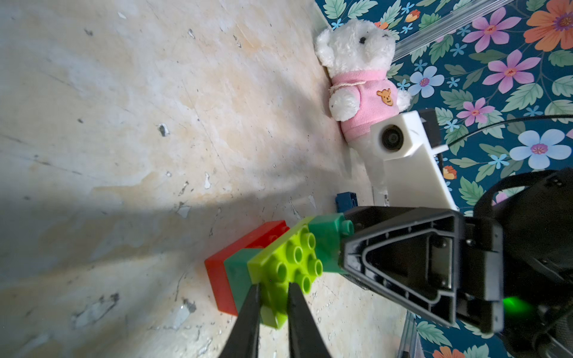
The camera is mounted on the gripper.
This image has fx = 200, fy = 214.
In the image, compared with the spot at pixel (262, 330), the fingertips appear higher.
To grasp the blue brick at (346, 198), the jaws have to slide right.
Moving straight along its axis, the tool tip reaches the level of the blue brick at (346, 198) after 17.1 centimetres.
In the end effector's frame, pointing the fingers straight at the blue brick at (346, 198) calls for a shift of 9.5 centimetres right and 5.6 centimetres down.
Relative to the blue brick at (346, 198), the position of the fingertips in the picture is lower.
